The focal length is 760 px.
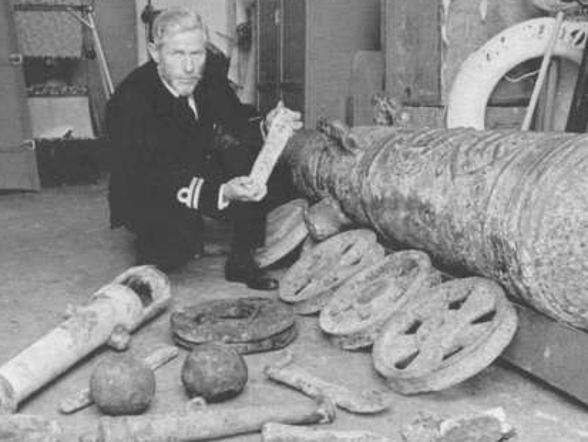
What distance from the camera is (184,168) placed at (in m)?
3.56

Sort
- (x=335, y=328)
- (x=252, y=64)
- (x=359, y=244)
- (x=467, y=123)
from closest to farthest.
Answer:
1. (x=335, y=328)
2. (x=359, y=244)
3. (x=467, y=123)
4. (x=252, y=64)

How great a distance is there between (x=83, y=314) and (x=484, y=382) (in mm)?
1378

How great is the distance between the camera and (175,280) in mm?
3696

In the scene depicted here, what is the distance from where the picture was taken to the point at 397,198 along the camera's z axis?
303cm

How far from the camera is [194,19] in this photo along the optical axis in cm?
342

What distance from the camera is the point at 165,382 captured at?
8.01 ft

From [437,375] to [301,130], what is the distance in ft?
8.43

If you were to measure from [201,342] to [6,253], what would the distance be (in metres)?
2.05

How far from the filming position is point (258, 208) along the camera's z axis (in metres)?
3.75

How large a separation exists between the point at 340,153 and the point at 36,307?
61.1 inches

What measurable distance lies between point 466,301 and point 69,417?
1299mm

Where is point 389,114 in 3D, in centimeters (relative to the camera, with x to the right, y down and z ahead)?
(51, -56, 402)

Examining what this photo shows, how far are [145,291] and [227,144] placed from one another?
1075 millimetres

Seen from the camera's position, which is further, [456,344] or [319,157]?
[319,157]

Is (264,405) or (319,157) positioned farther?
(319,157)

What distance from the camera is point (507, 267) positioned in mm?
2345

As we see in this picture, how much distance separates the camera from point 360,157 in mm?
3436

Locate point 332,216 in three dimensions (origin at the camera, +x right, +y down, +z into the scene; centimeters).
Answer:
(18, -2, 363)

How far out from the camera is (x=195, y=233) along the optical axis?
141 inches

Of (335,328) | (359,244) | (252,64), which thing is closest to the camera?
(335,328)

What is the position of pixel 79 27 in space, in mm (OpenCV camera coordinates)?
(-1908, -1709, 6801)

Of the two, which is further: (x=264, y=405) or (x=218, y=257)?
(x=218, y=257)
